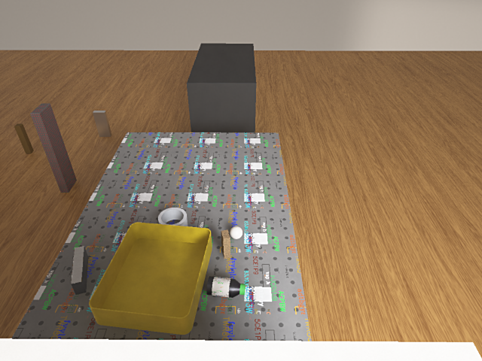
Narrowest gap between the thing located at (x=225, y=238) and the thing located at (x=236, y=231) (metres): 0.040 meters
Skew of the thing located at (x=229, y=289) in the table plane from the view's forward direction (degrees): 83 deg
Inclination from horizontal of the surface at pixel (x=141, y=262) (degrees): 0 deg
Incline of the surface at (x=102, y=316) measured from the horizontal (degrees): 90 deg
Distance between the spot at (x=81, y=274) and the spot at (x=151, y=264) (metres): 0.196 meters
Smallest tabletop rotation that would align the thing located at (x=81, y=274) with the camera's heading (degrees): 17 deg
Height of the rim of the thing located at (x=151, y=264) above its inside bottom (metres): 0.071 meters
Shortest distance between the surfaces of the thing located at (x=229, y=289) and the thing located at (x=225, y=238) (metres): 0.097 meters
